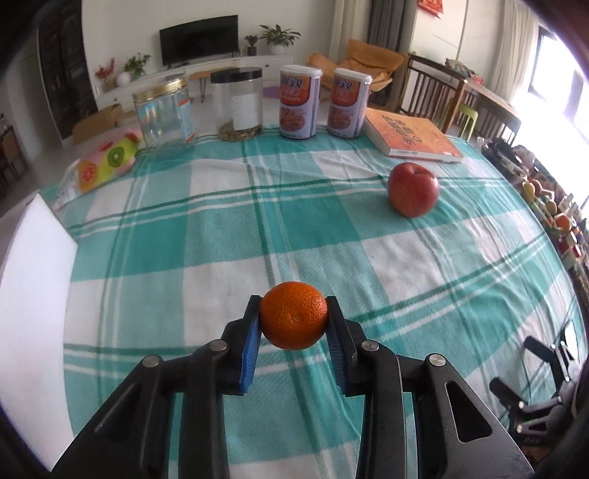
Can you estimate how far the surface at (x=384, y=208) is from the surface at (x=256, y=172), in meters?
0.168 meters
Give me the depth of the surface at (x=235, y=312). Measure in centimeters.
17.6 centimeters
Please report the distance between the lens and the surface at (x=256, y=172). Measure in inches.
11.2 inches
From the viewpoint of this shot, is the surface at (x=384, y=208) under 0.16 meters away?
No
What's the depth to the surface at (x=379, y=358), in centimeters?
6.5 centimeters
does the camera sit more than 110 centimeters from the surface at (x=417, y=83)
Yes
